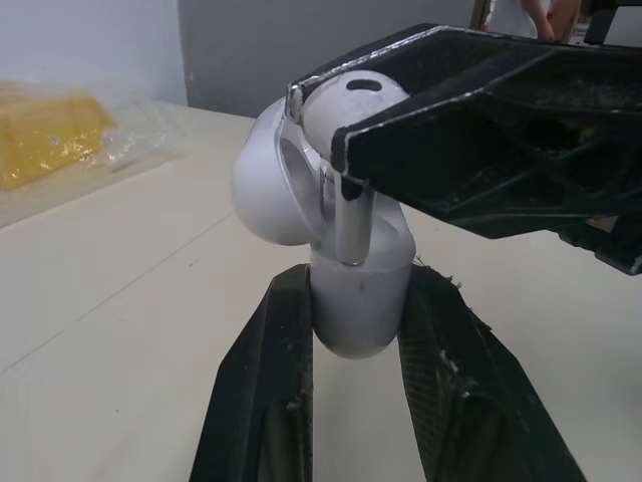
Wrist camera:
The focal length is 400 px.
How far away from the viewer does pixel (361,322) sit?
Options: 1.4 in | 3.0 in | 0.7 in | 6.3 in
3.0 in
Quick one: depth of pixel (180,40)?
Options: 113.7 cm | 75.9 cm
75.9 cm
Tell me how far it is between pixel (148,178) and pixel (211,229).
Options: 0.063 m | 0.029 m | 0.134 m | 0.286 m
0.134 m
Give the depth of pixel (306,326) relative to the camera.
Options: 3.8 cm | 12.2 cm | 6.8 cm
6.8 cm
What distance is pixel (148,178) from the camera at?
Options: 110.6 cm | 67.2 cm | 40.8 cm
40.8 cm
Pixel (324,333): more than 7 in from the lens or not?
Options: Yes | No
No
